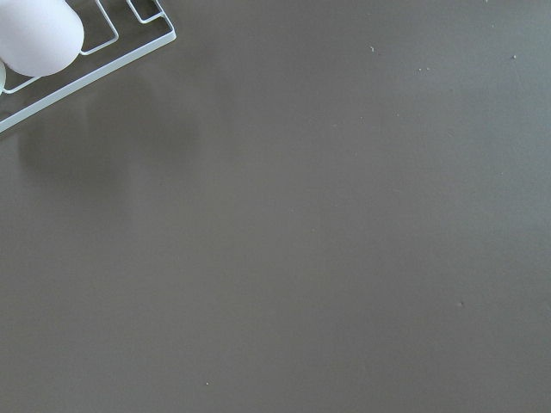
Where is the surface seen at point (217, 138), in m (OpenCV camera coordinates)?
(-0.063, -0.077, 0.434)

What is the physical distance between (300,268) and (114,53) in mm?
307

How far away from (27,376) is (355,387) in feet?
1.05

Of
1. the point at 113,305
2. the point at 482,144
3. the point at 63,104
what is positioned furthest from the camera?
the point at 482,144

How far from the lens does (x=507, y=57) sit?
47.7 centimetres

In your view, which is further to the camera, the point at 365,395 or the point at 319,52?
the point at 319,52

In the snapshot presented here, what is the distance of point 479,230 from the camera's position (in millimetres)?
441

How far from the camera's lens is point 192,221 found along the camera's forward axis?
0.42m

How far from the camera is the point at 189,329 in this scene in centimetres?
40.1

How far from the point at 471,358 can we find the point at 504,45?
366mm

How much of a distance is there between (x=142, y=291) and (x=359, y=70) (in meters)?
0.34

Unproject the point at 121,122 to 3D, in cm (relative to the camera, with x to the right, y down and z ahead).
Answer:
(-16.5, -9.2, 42.8)

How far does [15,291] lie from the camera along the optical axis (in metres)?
0.39

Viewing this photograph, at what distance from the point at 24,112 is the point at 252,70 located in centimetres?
24.4

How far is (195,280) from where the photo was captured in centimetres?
40.8

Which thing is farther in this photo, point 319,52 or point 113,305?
point 319,52

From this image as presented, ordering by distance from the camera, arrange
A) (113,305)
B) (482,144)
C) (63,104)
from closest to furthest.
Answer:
(113,305) < (63,104) < (482,144)

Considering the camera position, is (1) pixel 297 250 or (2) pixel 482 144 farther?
(2) pixel 482 144

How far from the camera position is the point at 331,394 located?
0.40 m

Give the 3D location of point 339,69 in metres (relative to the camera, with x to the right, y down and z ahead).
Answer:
(0.073, -0.160, 0.458)

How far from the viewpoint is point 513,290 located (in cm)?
43.3

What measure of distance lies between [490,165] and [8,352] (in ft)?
1.77

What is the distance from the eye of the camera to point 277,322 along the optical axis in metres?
0.41
